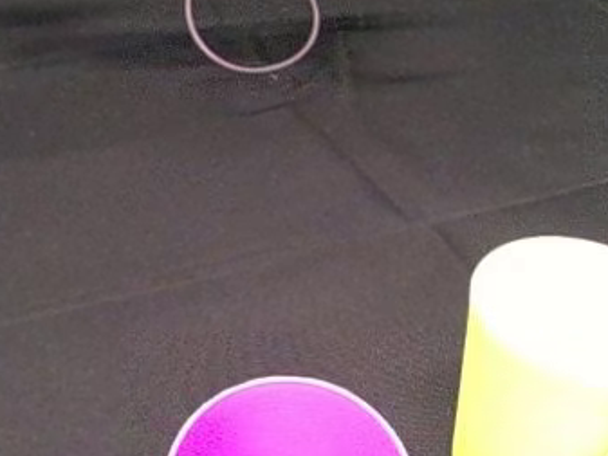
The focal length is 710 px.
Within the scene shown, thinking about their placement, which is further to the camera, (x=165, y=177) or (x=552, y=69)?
(x=552, y=69)

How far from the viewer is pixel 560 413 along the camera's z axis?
19.6cm

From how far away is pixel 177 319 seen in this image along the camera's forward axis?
31.2cm

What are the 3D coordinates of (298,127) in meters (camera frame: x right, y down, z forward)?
(-0.004, -0.062, 0.456)

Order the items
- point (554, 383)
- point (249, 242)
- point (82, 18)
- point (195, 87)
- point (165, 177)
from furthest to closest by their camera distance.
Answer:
point (82, 18)
point (195, 87)
point (165, 177)
point (249, 242)
point (554, 383)

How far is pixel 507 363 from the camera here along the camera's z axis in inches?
7.74

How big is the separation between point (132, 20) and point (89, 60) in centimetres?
7.7

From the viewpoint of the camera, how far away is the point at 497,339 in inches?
7.76

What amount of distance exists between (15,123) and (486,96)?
0.309 metres

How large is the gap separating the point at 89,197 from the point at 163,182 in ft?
0.137

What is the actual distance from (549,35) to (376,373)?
39.6 centimetres

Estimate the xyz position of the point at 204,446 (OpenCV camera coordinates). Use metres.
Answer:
(-0.024, 0.052, 0.163)

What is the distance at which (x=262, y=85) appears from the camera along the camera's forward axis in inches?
19.68

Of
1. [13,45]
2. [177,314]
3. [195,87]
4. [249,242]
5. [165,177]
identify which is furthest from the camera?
[13,45]

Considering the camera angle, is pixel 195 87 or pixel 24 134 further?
pixel 195 87

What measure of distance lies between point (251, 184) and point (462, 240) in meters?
0.118

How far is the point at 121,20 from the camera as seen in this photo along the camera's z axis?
1.906 feet

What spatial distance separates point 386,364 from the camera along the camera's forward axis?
298 mm

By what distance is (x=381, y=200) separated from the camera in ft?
1.298

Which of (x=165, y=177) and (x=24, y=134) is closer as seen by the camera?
(x=165, y=177)

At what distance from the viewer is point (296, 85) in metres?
0.502

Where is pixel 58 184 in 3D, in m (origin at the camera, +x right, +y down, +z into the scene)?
(-0.137, -0.024, 0.392)

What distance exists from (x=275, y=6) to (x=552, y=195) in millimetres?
311
